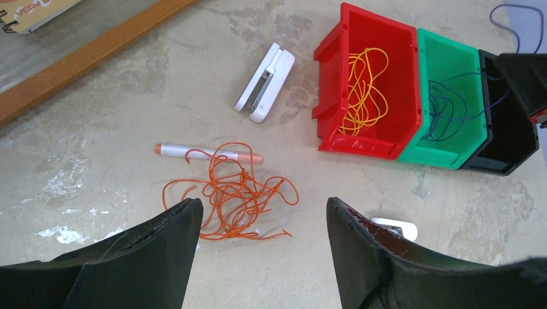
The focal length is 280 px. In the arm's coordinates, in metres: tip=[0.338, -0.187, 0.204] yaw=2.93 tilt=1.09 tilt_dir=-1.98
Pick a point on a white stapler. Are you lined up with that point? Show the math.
White stapler: at (266, 84)
Where the gripper would land if lowered vertically: (213, 213)
Error right in the picture ≈ 0.051 m
Error up in the picture ≈ 0.157 m
Picture right, in the arm's axes = (cos(yaw), sin(yaw)) = (cos(2.93), sin(2.93)) = (-0.978, 0.210)
Picture up, in the arm's axes = (-sin(yaw), cos(yaw)) = (-0.210, -0.978)
Move = error right · picture right + error up · picture up = 0.051 · (-0.978, 0.210) + 0.157 · (-0.210, -0.978) = (-0.083, -0.143) m
Target = tip + move = (0.338, -0.187) + (-0.083, -0.143) = (0.255, -0.330) m
Length of the move = √((-0.083)² + (-0.143)²) = 0.165 m
Lined up (within 0.02 m)? 0.165 ≥ 0.02, so no
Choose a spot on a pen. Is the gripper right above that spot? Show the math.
Pen: at (194, 152)
Where the gripper would land if lowered vertically: (213, 213)
Error right in the picture ≈ -0.027 m
Error up in the picture ≈ 0.067 m
Picture right, in the arm's axes = (cos(yaw), sin(yaw)) = (cos(2.93), sin(2.93)) = (-0.978, 0.210)
Picture up, in the arm's axes = (-sin(yaw), cos(yaw)) = (-0.210, -0.978)
Move = error right · picture right + error up · picture up = -0.027 · (-0.978, 0.210) + 0.067 · (-0.210, -0.978) = (0.012, -0.071) m
Target = tip + move = (0.338, -0.187) + (0.012, -0.071) = (0.350, -0.258) m
Length of the move = √(0.012² + (-0.071)²) = 0.072 m
Lined up (within 0.02 m)? 0.072 ≥ 0.02, so no
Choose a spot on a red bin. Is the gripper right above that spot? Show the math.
Red bin: at (381, 145)
Where the gripper would land if lowered vertically: (213, 213)
Error right in the picture ≈ 0.209 m
Error up in the picture ≈ 0.090 m
Picture right, in the arm's axes = (cos(yaw), sin(yaw)) = (cos(2.93), sin(2.93)) = (-0.978, 0.210)
Picture up, in the arm's axes = (-sin(yaw), cos(yaw)) = (-0.210, -0.978)
Move = error right · picture right + error up · picture up = 0.209 · (-0.978, 0.210) + 0.090 · (-0.210, -0.978) = (-0.223, -0.044) m
Target = tip + move = (0.338, -0.187) + (-0.223, -0.044) = (0.115, -0.231) m
Length of the move = √((-0.223)² + (-0.044)²) = 0.227 m
Lined up (within 0.02 m)? 0.227 ≥ 0.02, so no
